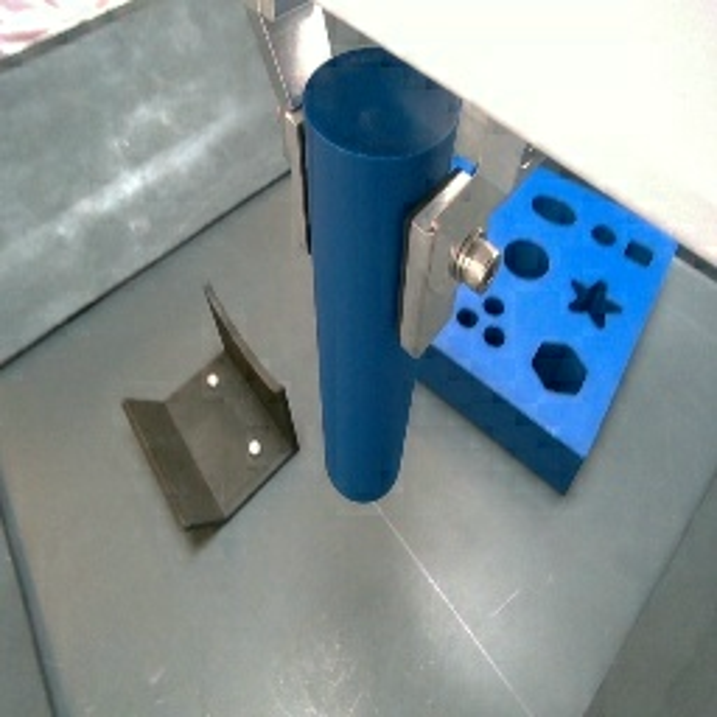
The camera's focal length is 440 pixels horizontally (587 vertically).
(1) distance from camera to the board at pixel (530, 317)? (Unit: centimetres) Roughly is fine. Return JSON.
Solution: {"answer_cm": 38}
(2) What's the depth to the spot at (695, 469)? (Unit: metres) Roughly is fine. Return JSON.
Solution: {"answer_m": 0.36}
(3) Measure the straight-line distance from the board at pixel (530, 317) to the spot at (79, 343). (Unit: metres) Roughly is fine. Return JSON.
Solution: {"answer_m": 0.46}
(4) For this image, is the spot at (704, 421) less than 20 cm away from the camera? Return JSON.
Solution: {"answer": false}
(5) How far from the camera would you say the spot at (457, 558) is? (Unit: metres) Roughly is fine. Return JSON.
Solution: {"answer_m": 0.34}
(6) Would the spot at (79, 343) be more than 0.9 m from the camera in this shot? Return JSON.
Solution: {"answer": false}
